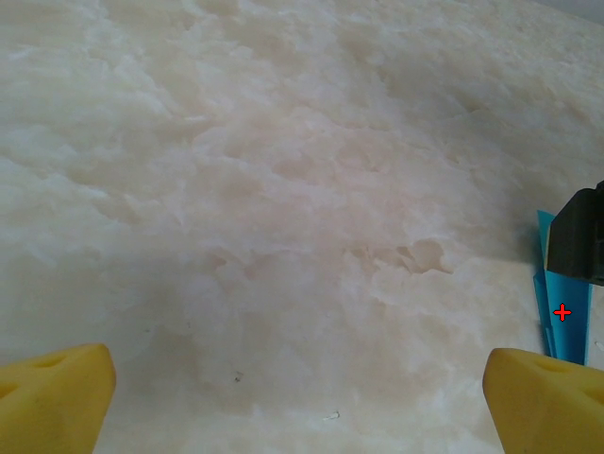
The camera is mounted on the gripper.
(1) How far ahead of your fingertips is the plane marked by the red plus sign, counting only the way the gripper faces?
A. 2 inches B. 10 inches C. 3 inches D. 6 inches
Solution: D
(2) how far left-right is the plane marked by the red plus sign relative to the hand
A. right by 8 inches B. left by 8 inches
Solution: A
